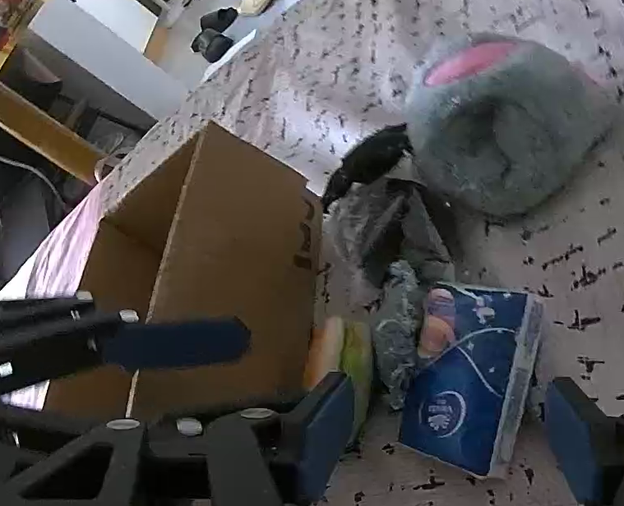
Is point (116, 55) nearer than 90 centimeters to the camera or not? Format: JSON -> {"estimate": false}
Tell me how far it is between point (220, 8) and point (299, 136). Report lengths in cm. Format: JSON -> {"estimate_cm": 236.5}
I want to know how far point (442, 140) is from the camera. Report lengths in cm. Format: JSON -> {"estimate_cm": 27.6}
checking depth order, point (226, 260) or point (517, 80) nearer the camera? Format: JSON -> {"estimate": "point (517, 80)"}
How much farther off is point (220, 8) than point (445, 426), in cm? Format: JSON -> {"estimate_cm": 238.4}
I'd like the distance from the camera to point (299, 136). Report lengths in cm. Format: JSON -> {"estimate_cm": 51.2}
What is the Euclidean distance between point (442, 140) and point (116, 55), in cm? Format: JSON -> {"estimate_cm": 196.0}
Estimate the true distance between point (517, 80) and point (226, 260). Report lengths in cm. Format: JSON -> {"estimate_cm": 17.9}
